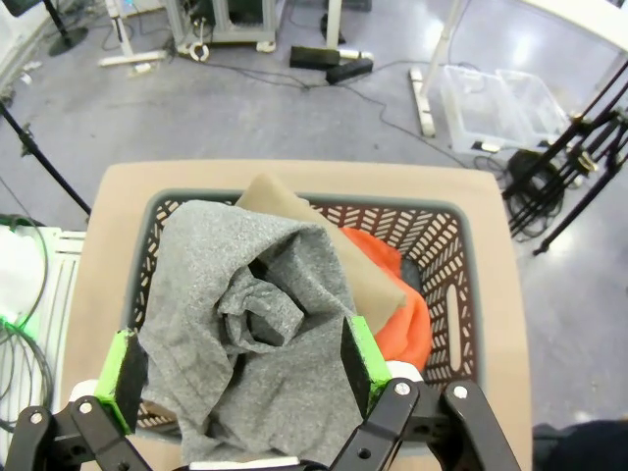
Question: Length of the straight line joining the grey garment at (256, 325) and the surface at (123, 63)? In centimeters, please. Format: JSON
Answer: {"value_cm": 227.9}

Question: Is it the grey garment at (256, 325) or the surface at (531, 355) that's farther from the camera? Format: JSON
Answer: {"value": "surface at (531, 355)"}

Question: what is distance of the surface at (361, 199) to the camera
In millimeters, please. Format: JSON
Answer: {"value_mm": 321}

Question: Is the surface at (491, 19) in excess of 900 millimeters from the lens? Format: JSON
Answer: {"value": true}

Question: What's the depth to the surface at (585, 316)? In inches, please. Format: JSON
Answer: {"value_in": 50.1}

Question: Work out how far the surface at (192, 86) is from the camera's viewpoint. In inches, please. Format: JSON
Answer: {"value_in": 67.4}

